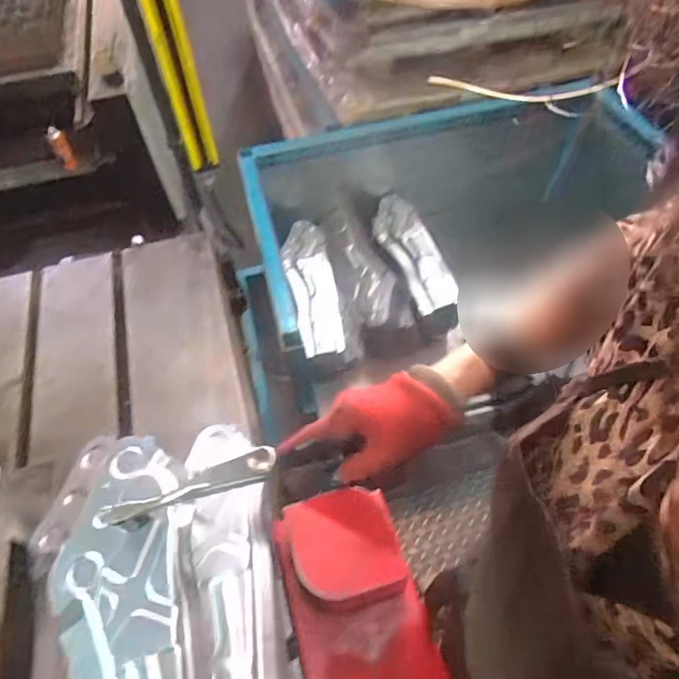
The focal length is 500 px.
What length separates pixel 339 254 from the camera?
1.288m

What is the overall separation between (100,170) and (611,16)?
2.327 metres

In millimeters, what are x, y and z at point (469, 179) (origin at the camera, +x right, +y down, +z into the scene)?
(366, -452, 1401)

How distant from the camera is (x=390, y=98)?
6.793 feet

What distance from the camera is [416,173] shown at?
1400mm

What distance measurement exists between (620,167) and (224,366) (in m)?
1.244

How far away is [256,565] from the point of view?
19.95 inches

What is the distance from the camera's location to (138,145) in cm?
221.4

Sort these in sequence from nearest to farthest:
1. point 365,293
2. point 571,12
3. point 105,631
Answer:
point 105,631, point 365,293, point 571,12

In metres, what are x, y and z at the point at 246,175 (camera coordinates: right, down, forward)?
(-0.234, -0.414, 1.254)

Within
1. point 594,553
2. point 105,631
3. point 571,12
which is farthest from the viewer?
point 571,12

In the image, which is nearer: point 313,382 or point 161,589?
point 161,589

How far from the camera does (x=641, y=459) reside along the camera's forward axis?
0.243 meters

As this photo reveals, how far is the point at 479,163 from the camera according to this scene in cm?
137.4

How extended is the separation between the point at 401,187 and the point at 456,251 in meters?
0.251

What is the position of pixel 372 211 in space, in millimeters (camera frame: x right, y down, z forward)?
(98, -379, 1475)

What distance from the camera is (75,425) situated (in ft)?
2.501

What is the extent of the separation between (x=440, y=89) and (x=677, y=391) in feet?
7.055

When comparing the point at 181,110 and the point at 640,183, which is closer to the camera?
the point at 181,110

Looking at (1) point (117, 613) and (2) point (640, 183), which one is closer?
(1) point (117, 613)

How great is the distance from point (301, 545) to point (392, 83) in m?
1.951

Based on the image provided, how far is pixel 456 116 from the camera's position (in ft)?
4.202

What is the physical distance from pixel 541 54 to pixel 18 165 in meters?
2.312
